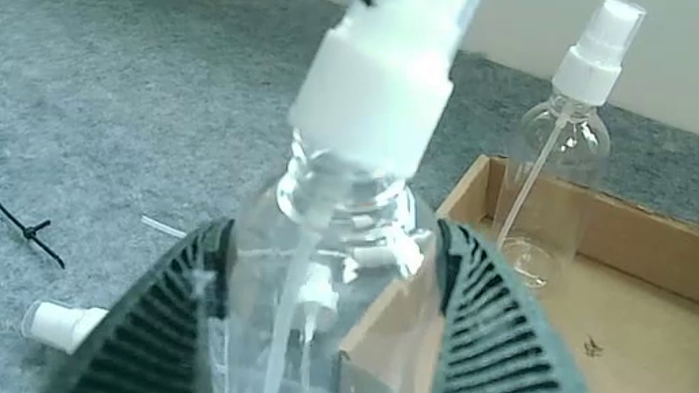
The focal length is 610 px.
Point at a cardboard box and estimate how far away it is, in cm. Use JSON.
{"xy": [661, 309], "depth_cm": 30.3}
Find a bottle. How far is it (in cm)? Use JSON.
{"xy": [559, 148], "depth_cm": 27.0}
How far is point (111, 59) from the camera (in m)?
0.481
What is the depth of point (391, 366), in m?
0.111
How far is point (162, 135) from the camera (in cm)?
40.1
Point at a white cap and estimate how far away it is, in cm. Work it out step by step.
Pixel: (586, 77)
Edge pixels: (574, 98), (625, 2)
Apparent span = √((625 - 574)² + (98 - 2)²) = 109 px
Physical span ≈ 4.2 cm
Distance from the camera = focal length · physical span / apparent span = 610 · 4.2 / 109 = 23.5 cm
